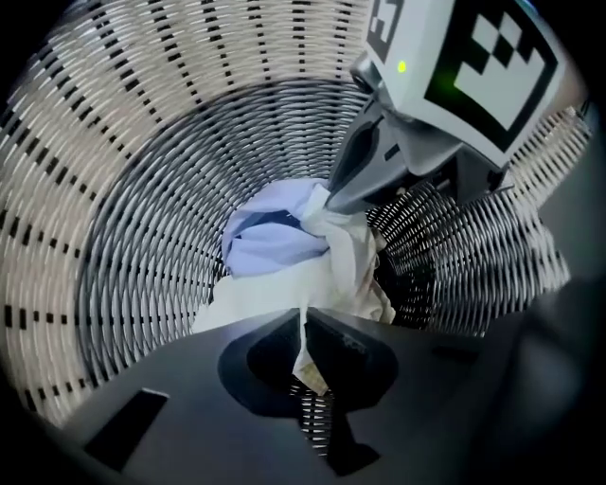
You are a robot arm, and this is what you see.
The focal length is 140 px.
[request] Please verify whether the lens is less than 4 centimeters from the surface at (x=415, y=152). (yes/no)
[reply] No.
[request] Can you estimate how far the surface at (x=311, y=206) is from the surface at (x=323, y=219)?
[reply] 1.9 centimeters
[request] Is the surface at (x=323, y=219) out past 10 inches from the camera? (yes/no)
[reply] No.
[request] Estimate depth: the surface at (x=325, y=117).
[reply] Estimated at 14.5 centimeters.
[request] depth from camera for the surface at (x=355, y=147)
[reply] The surface at (x=355, y=147) sits about 11.5 centimeters away.
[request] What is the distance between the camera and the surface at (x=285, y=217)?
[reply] About 15.3 centimeters from the camera.
